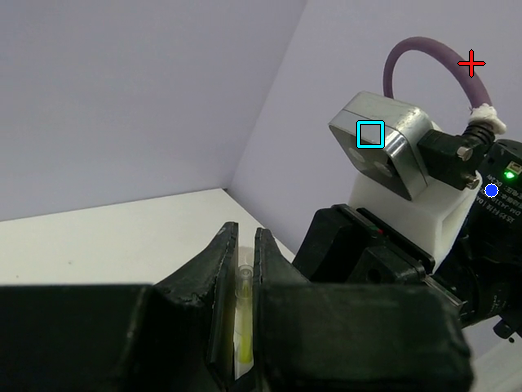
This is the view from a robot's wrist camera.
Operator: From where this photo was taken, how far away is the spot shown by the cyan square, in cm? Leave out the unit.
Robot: 12.7
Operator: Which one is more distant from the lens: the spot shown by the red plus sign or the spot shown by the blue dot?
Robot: spot shown by the red plus sign
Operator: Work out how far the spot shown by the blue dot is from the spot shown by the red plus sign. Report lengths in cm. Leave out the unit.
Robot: 60.2
